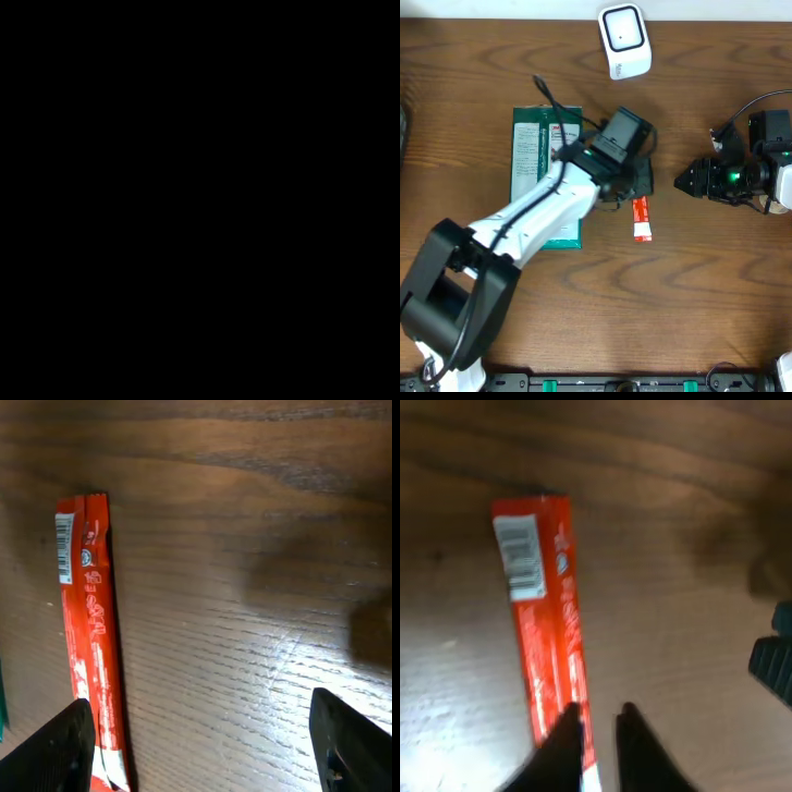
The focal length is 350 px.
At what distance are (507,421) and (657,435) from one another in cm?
6.8

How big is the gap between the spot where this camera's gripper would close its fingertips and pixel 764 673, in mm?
68

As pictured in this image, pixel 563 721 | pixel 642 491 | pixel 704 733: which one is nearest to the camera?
pixel 563 721

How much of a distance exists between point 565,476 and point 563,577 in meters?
0.043

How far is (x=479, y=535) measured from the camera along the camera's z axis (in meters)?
0.142

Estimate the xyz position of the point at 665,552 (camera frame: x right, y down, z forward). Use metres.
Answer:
(0.034, -0.021, 0.173)

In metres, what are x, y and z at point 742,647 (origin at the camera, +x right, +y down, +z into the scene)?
(0.083, 0.029, 0.200)

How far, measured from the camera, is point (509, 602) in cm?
15.0

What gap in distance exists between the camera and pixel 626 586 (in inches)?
6.63

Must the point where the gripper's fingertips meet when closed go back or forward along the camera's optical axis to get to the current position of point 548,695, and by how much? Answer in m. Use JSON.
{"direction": "forward", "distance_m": 0.056}

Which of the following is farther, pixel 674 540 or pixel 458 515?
pixel 674 540

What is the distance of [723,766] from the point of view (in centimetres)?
20.7

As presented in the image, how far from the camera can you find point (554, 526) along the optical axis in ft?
0.477

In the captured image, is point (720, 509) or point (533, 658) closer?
point (533, 658)

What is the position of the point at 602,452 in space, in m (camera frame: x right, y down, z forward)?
(0.003, -0.063, 0.155)

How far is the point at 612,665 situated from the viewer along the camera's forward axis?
17.2 cm

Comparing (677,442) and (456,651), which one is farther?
(677,442)

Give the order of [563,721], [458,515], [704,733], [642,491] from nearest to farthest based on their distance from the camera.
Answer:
[563,721]
[458,515]
[642,491]
[704,733]

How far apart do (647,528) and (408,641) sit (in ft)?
0.374

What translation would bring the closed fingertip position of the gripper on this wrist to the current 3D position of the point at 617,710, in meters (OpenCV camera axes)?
(0.011, 0.023, 0.081)

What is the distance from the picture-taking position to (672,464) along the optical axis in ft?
0.553

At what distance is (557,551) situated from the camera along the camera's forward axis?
0.145m

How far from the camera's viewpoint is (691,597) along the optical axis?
182 mm

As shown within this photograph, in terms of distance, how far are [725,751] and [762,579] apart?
0.102 metres

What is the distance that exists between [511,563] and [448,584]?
0.026m

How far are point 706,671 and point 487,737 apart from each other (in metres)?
0.116

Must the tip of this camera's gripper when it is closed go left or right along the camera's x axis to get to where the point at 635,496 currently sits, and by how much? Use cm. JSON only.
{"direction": "right", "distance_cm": 1.9}
